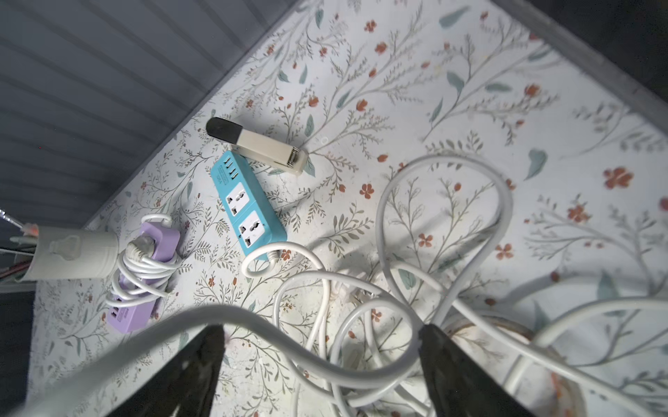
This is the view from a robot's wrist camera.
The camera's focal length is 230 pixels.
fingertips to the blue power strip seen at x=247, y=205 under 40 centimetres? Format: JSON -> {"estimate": true}
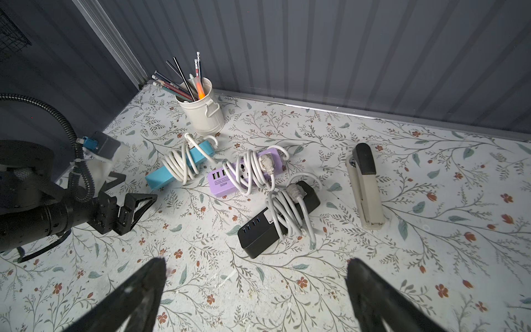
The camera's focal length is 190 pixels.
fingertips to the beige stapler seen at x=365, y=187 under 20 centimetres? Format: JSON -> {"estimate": false}
